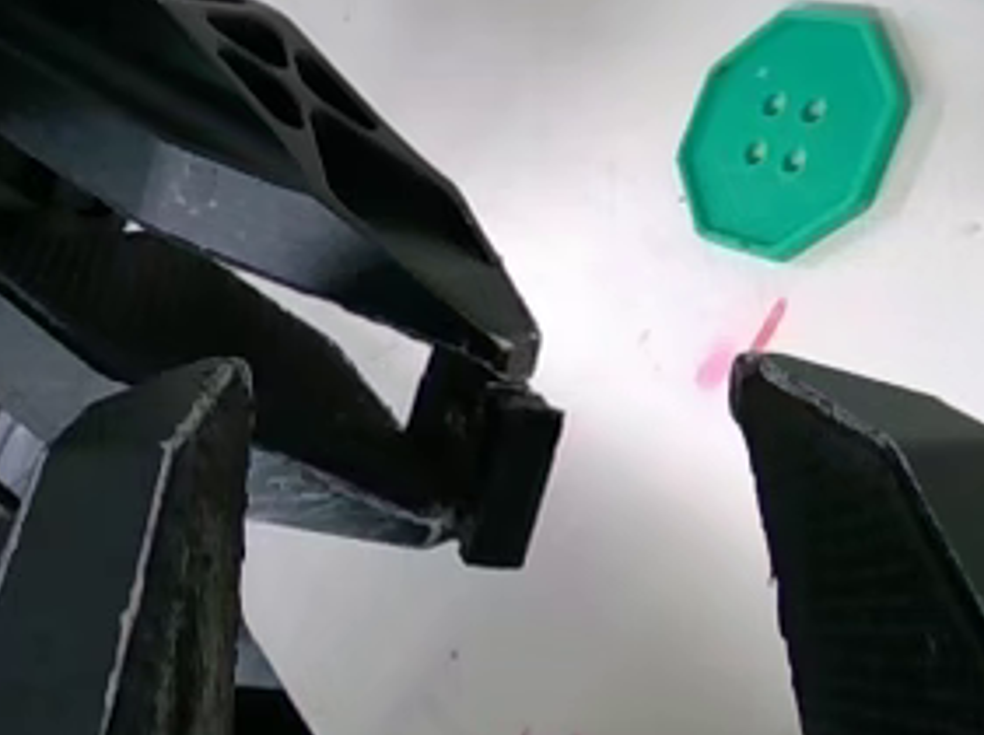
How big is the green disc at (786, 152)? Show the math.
True span ≈ 4.4 cm
Opposite edges: (753, 253), (835, 7)
Span in pixels = √((835 − 753)² + (253 − 7)²) = 259 px
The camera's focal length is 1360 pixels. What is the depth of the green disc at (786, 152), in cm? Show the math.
Depth = focal length × true span ÷ span in pixels = 1360 × 4.4 ÷ 259 = 23.1 cm
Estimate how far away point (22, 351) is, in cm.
12.7
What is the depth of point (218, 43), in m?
0.114
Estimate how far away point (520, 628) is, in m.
0.261
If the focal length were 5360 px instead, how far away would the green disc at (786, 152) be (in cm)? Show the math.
Depth = focal length × true span ÷ span in pixels = 5360 × 4.4 ÷ 259 = 91.1 cm
